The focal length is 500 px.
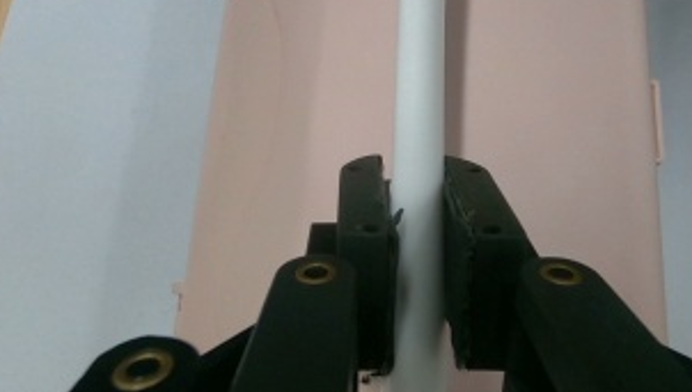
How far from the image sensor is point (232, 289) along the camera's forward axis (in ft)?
0.574

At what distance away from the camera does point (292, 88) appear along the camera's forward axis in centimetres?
18.9

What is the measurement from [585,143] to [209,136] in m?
0.139

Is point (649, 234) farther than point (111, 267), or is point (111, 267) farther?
point (111, 267)

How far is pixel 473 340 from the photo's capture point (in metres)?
0.084

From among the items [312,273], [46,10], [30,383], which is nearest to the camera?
[312,273]

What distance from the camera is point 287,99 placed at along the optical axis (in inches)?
7.43

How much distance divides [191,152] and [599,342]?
0.318 metres

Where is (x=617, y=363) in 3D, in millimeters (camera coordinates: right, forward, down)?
(32, 56, 20)

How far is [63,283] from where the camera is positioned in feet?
1.068

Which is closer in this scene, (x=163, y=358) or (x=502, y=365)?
(x=163, y=358)

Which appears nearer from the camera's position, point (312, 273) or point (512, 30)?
point (312, 273)

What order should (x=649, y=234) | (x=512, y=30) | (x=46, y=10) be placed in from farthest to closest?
(x=46, y=10) → (x=512, y=30) → (x=649, y=234)

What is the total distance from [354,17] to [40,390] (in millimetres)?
291

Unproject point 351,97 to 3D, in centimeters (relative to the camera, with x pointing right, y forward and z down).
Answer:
(0.2, 18.1, -3.6)

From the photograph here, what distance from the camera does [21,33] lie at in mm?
370

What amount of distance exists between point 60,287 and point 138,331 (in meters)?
0.059

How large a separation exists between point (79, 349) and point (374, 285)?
0.298 metres

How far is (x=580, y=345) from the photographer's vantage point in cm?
6.0

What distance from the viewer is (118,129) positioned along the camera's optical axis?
35.0cm

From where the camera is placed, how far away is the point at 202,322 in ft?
0.576

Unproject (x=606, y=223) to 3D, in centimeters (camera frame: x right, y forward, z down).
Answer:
(8.4, 15.4, 0.9)

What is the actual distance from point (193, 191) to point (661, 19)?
36.1cm
